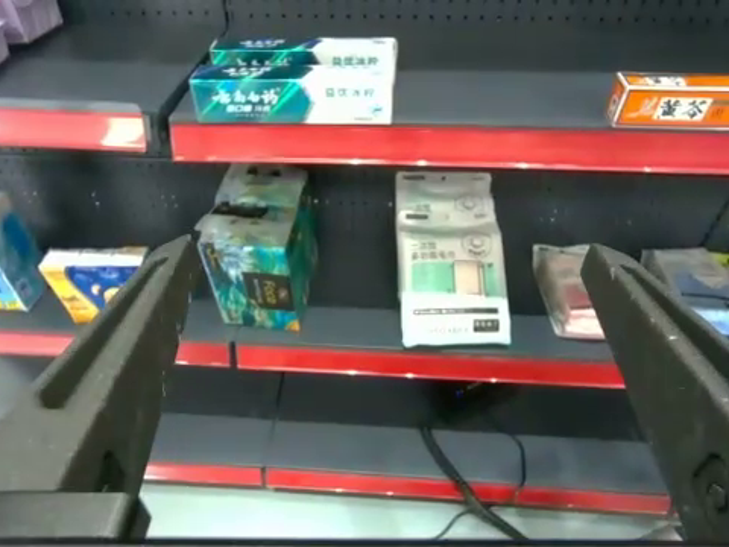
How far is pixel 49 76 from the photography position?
59.4 cm

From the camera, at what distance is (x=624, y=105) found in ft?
1.631

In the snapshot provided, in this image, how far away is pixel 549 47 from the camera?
25.90 inches

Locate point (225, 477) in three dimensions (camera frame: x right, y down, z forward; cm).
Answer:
(-31.1, 45.6, 110.3)

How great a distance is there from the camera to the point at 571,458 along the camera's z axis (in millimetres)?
1096

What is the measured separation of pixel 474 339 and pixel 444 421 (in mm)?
415

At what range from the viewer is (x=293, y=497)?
1.167 m

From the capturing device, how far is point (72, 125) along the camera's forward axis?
0.544 metres

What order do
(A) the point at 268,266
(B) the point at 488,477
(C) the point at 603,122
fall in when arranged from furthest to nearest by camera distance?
1. (B) the point at 488,477
2. (A) the point at 268,266
3. (C) the point at 603,122

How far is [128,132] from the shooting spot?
0.543m

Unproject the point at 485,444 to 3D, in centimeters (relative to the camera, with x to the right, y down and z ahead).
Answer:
(26.6, 37.8, 110.7)

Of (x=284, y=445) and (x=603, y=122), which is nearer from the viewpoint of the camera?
(x=603, y=122)

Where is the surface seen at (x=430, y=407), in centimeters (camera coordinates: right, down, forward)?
(15.1, 31.1, 115.7)

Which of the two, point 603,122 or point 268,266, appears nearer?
point 603,122

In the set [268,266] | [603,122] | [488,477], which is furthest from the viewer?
[488,477]

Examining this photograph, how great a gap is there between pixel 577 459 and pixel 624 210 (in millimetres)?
545

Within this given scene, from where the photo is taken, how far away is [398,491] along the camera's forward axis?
1081 millimetres

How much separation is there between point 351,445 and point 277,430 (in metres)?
0.171

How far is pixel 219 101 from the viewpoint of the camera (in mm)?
519

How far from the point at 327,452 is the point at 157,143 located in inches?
30.66

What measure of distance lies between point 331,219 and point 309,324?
22.4cm

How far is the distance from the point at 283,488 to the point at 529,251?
2.500ft
